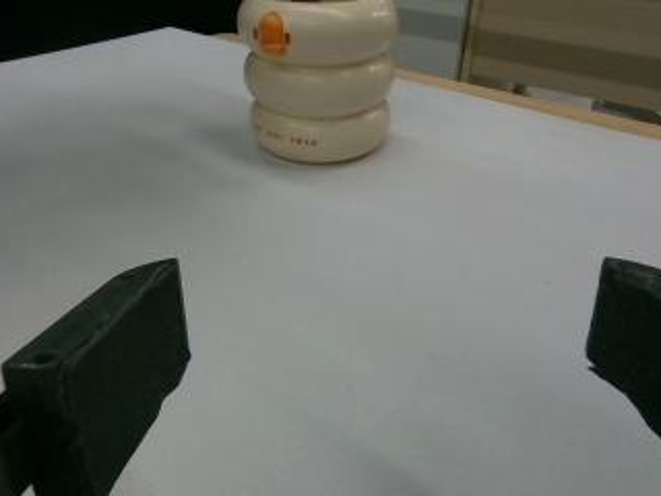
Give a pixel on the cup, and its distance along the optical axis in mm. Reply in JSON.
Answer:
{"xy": [319, 79], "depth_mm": 274}

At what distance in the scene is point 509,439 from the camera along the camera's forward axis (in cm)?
15.2

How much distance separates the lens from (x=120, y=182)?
297mm

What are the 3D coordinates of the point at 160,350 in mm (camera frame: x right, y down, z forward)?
(-30, 18, 79)

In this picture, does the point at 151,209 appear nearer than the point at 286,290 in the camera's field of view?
No

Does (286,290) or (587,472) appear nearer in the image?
(587,472)

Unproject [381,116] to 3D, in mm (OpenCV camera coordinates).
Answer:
(35, -91, 311)

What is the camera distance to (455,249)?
236 mm

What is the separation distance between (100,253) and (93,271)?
15 mm

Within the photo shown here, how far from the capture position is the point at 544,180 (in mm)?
292

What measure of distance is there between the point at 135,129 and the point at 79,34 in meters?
0.66

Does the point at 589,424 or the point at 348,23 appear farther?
the point at 348,23

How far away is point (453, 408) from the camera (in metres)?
0.16

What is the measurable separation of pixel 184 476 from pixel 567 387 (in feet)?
0.46

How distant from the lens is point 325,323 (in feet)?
0.65

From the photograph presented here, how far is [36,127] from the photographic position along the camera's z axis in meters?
0.37

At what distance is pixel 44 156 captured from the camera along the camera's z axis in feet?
1.07

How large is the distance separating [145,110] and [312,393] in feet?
1.07
